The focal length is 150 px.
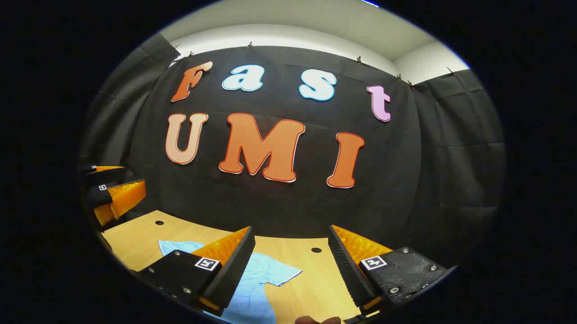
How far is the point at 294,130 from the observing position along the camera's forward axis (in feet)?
2.036

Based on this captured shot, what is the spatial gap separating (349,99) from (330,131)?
257 mm

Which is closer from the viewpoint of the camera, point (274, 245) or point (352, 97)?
point (274, 245)

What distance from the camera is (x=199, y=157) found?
58.4cm

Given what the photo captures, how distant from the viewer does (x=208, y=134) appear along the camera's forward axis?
58.6 centimetres

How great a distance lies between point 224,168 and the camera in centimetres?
59.2

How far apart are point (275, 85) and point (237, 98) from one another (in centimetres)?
20.7

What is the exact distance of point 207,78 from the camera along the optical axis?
592mm

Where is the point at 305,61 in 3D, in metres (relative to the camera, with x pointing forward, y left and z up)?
(0.638, -0.094, 0.698)

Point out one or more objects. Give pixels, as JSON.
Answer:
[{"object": "table", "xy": [135, 238]}]

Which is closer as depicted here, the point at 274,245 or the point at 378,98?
the point at 274,245

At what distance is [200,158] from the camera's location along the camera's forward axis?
0.584 metres

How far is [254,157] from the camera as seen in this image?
0.602m

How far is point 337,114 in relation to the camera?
25.53 inches

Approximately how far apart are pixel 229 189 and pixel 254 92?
547mm

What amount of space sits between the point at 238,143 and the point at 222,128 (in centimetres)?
11.9

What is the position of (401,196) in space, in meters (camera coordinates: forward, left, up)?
(0.657, -0.679, -0.214)
